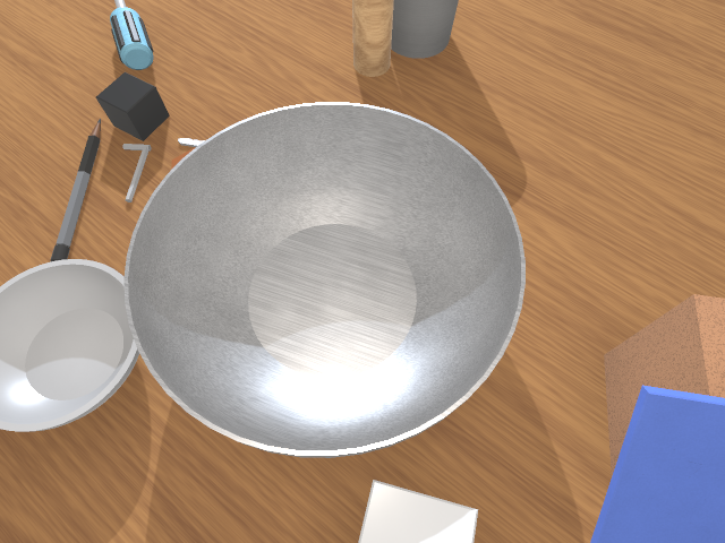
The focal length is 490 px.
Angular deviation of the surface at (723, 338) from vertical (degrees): 90 degrees
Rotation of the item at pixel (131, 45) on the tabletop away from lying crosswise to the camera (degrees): 67 degrees
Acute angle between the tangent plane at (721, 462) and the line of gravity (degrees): 46 degrees
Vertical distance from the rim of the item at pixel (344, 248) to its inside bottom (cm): 6 cm
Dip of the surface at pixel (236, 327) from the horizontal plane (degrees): 28 degrees
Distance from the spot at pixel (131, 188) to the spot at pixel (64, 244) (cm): 6 cm
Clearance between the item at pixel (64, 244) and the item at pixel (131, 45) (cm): 5 cm
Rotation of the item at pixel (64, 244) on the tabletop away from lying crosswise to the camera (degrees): 89 degrees
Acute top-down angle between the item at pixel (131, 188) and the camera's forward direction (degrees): 4 degrees
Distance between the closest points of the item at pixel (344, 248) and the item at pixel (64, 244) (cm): 9 cm
